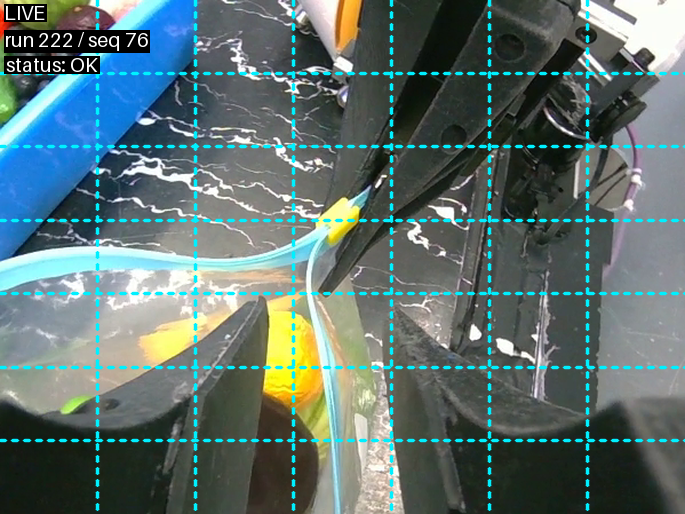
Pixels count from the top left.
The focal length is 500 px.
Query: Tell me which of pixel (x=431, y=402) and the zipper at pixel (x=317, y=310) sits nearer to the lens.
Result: pixel (x=431, y=402)
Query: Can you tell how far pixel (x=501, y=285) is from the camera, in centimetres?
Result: 46.4cm
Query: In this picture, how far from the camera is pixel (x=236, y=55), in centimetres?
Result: 53.7cm
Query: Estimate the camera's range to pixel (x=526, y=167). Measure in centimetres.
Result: 51.4cm
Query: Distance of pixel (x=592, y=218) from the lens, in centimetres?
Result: 50.9cm
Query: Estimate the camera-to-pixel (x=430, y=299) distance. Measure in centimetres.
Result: 44.7cm
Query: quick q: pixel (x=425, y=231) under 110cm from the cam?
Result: yes
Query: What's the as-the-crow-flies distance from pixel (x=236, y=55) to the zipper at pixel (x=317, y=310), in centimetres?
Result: 44.0cm
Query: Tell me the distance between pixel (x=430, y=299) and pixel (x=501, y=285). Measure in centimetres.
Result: 7.2cm
